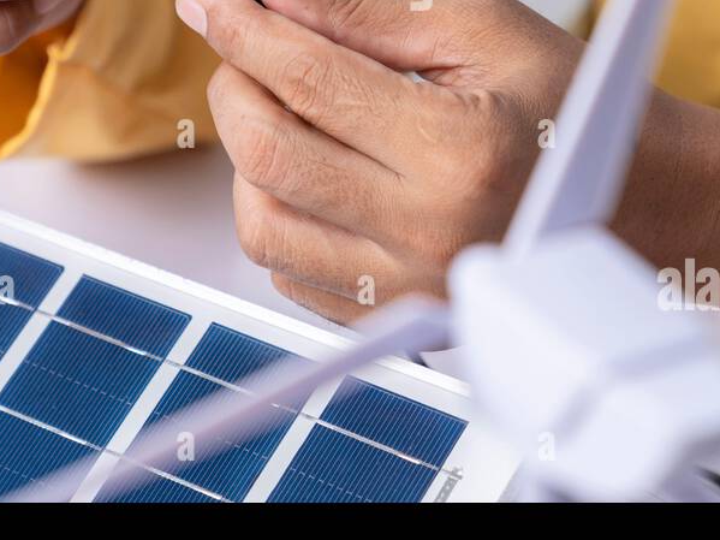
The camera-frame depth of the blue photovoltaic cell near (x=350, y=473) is 68.8 centimetres.
